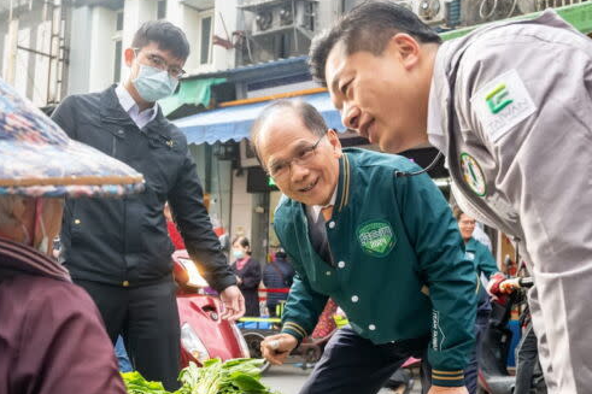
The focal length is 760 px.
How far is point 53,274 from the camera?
142 centimetres

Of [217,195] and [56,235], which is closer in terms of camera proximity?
[56,235]

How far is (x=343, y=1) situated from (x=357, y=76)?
13043 millimetres

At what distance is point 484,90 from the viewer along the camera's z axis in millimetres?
1523

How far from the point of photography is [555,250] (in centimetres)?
138

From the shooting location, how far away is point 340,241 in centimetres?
281

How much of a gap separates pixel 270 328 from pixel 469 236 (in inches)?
138

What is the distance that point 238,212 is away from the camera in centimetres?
1529

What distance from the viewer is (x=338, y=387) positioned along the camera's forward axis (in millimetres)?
2808

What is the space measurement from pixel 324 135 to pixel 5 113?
156 centimetres

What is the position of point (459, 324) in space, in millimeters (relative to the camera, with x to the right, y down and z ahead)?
(548, 429, 2542)

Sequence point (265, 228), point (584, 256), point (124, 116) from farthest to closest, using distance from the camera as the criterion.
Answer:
1. point (265, 228)
2. point (124, 116)
3. point (584, 256)

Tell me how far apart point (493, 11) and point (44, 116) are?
11773 millimetres

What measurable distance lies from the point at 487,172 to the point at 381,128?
460 millimetres

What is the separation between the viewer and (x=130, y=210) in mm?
3659

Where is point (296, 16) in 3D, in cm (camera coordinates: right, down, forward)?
(-1, -343, 1454)

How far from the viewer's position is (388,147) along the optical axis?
2081mm

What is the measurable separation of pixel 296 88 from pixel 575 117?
1290 cm

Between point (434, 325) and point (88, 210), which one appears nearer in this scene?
point (434, 325)

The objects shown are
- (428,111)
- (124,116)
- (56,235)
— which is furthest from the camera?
(124,116)

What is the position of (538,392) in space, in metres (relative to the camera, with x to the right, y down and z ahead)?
(2.26, 1.83, 7.10)

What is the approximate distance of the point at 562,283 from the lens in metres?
1.36

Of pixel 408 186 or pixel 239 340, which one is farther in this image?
pixel 239 340
